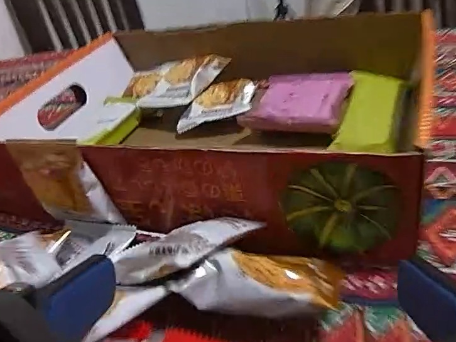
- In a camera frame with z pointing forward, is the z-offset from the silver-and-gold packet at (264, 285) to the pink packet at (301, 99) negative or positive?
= positive
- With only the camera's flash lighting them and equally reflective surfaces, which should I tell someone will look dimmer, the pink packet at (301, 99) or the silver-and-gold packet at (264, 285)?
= the pink packet
